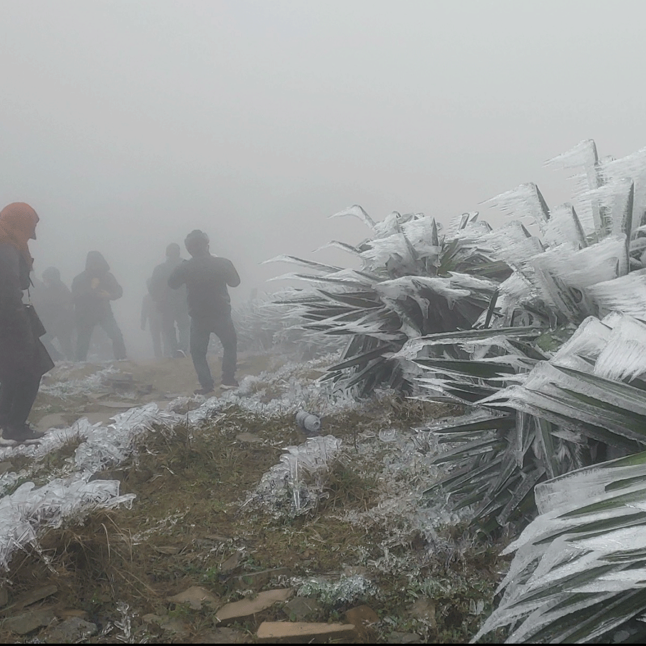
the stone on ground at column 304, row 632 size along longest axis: 0.24 m.
